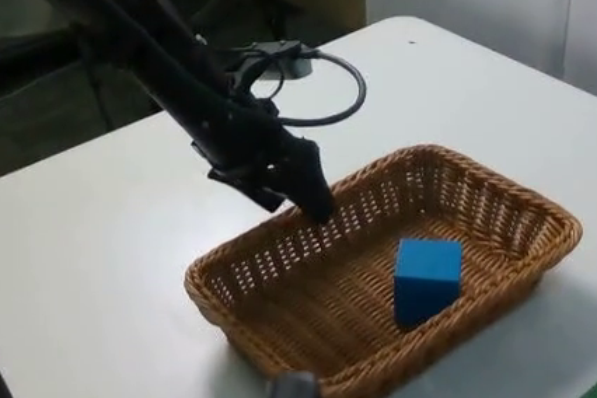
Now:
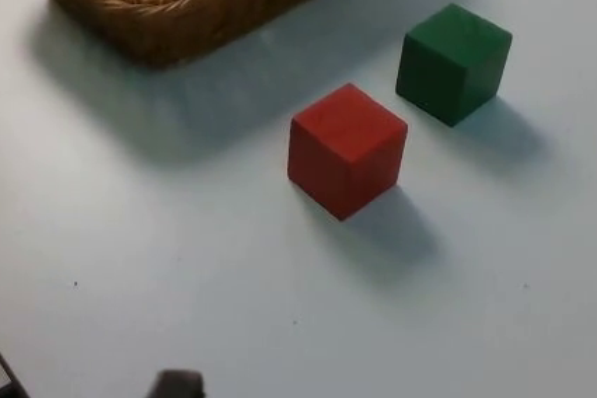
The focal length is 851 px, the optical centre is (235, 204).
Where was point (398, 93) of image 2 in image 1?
out of view
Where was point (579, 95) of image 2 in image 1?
out of view
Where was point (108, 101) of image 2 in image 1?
out of view
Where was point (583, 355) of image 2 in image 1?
out of view
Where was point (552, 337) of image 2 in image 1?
out of view
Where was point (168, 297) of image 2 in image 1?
out of view
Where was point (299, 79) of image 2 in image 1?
out of view
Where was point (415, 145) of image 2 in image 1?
out of view
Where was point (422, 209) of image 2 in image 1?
out of view
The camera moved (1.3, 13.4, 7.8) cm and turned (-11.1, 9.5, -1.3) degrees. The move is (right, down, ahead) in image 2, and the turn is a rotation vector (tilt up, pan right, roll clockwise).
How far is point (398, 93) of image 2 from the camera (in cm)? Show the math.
In image 1: out of view, so can't triangulate
Estimated depth ~ 58.6 cm
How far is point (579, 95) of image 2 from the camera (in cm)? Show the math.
In image 1: out of view, so can't triangulate
Estimated depth ~ 58.8 cm
